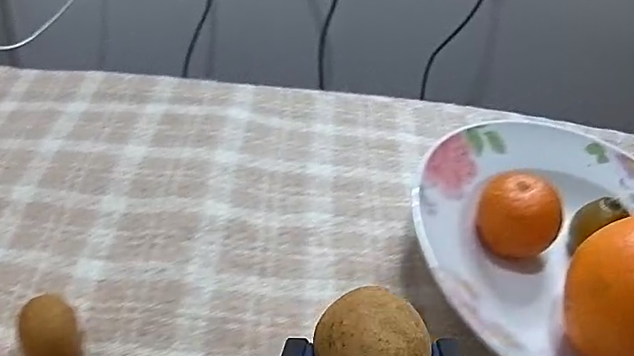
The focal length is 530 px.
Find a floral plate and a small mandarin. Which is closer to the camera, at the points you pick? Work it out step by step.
Floral plate: at (453, 283), depth: about 18.2 cm
Small mandarin: at (519, 214), depth: about 21.7 cm
Depths: 18.2 < 21.7
Answer: floral plate
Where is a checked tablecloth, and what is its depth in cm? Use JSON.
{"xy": [177, 196], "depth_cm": 22.8}
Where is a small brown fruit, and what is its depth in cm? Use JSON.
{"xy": [47, 333], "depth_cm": 14.8}
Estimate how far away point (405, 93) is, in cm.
53.1
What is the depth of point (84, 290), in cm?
18.3
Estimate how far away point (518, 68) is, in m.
0.523
